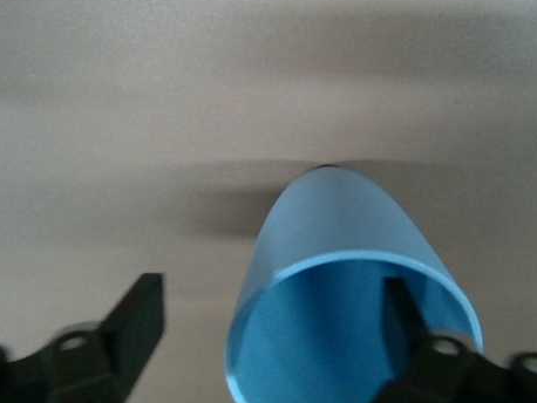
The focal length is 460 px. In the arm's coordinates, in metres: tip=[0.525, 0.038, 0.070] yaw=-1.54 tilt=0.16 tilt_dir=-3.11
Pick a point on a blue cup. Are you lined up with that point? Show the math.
Blue cup: at (333, 239)
Spot straight below the gripper: (281, 219)
Error right in the image ≈ 0.020 m
Error up in the image ≈ 0.038 m (measured parallel to the ground, though from here the point appears below the landing spot)
Image right, in the arm's axes = (cos(yaw), sin(yaw)) = (cos(-1.54), sin(-1.54)) = (0.031, -1.000)
Image up, in the arm's axes = (-sin(yaw), cos(yaw)) = (1.000, 0.031)
Move = error right · image right + error up · image up = 0.020 · (0.031, -1.000) + 0.038 · (1.000, 0.031) = (0.039, -0.019) m
Target = tip + move = (0.525, 0.038) + (0.039, -0.019) = (0.564, 0.019) m
Length of the move = √(0.039² + (-0.019)²) = 0.043 m
Lined up (within 0.02 m)? 0.043 ≥ 0.02, so no
